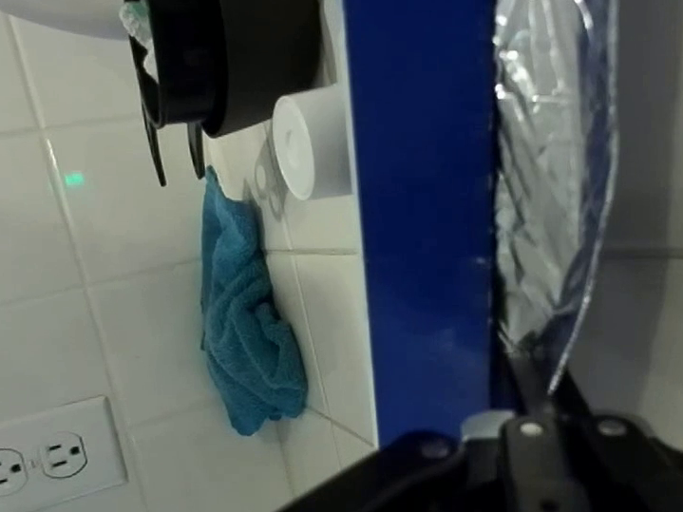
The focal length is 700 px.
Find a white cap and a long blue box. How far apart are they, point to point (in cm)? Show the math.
White cap: at (311, 146), depth ≈ 24.2 cm
Long blue box: at (425, 203), depth ≈ 15.8 cm
Offset in the image plane ≈ 5.0 cm
Depth offset = 24.2 - 15.8 = 8.4 cm
Total distance = √(offset in the image plane² + depth offset²) = √(5.0² + 8.4²) = 9.8 cm
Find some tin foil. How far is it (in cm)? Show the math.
Location: (544, 154)
Edge pixels: (496, 180), (613, 179)
Size in pixels = √((613 - 496)² + (180 - 179)²) = 117 px
Real size ≈ 2.7 cm
Depth = focal length · real size / size in pixels = 700 · 2.7 / 117 = 16.2 cm
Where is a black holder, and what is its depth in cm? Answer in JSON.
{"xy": [263, 40], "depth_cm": 30.4}
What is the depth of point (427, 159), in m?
0.156
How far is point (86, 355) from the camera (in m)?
0.525
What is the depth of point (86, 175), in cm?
51.8
